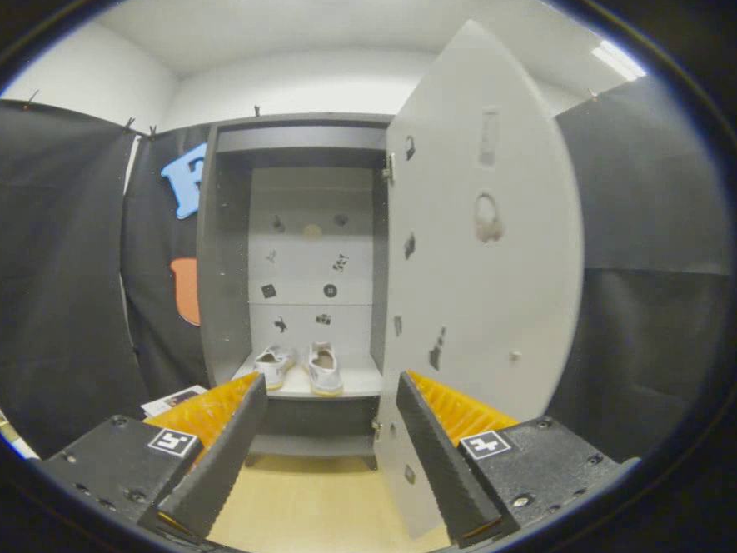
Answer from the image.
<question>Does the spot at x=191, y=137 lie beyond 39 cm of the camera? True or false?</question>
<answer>True</answer>
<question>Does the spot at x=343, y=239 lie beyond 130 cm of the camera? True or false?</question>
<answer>False</answer>
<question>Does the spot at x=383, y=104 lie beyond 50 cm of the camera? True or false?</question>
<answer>True</answer>
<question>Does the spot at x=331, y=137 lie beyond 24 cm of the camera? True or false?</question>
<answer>True</answer>
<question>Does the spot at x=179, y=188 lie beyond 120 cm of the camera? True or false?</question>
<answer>False</answer>
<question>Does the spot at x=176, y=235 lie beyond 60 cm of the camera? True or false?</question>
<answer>True</answer>
